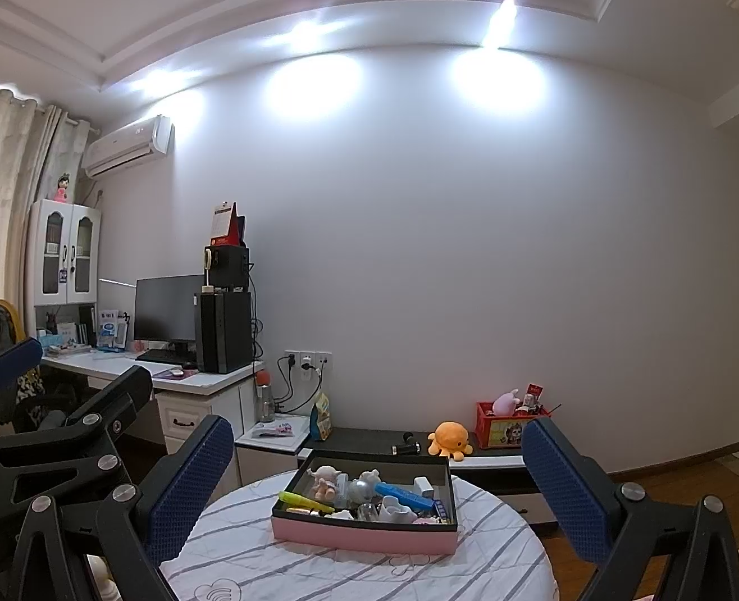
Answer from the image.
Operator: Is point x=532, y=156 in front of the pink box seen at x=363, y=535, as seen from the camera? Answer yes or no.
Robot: no
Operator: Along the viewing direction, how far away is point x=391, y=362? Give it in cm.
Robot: 166.4 cm
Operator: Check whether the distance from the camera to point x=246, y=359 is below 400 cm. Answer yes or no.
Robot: yes
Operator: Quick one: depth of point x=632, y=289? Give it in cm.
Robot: 148.8 cm
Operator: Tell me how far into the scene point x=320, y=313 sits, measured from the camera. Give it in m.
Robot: 1.712 m
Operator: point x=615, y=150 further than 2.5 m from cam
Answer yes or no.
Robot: no
